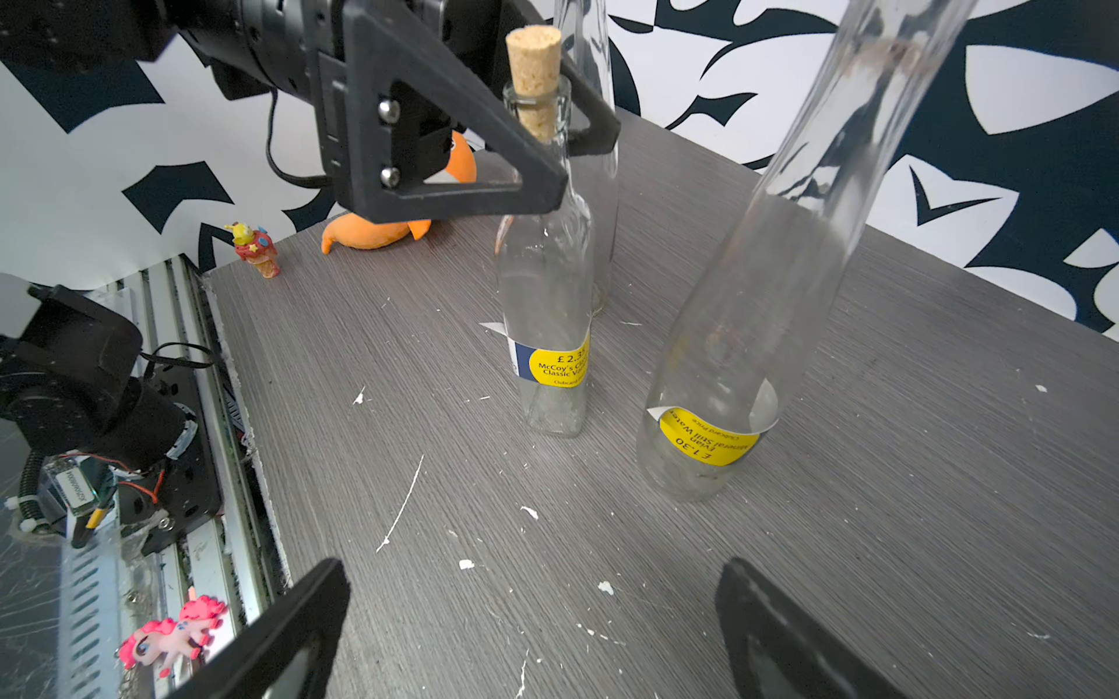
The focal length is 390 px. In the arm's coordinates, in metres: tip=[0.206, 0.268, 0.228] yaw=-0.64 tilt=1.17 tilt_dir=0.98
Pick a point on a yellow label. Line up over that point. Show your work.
Yellow label: at (707, 438)
Going straight down, the gripper lands at: (570, 660)
Offset right in the picture ~ 0.084 m
Offset up in the picture ~ 0.086 m
Picture right, in the arm's axes = (cos(yaw), sin(yaw)) = (cos(-0.64), sin(-0.64)) = (0.802, -0.597)
Picture up, in the arm's axes = (-sin(yaw), cos(yaw)) = (0.597, 0.802)
Move = offset right * picture right + offset up * picture up = 0.084 * (0.802, -0.597) + 0.086 * (0.597, 0.802) = (0.119, 0.019) m
Goal = tip + move = (0.206, 0.268) + (0.119, 0.019) = (0.325, 0.287) m
Length of the move = sqrt(0.119**2 + 0.019**2) = 0.121 m
Lined up before the move (within 0.02 m)? 0.121 >= 0.02, so no
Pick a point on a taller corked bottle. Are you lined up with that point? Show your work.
Taller corked bottle: at (757, 291)
Going straight down, the gripper lands at: (570, 660)
Offset right in the picture ~ 0.089 m
Offset up in the picture ~ 0.103 m
Picture right, in the arm's axes = (cos(yaw), sin(yaw)) = (cos(-0.64), sin(-0.64)) = (0.802, -0.597)
Picture up, in the arm's axes = (-sin(yaw), cos(yaw)) = (0.597, 0.802)
Move = offset right * picture right + offset up * picture up = 0.089 * (0.802, -0.597) + 0.103 * (0.597, 0.802) = (0.133, 0.029) m
Goal = tip + move = (0.206, 0.268) + (0.133, 0.029) = (0.339, 0.297) m
Length of the move = sqrt(0.133**2 + 0.029**2) = 0.136 m
Lined up (within 0.02 m)? 0.136 >= 0.02, so no
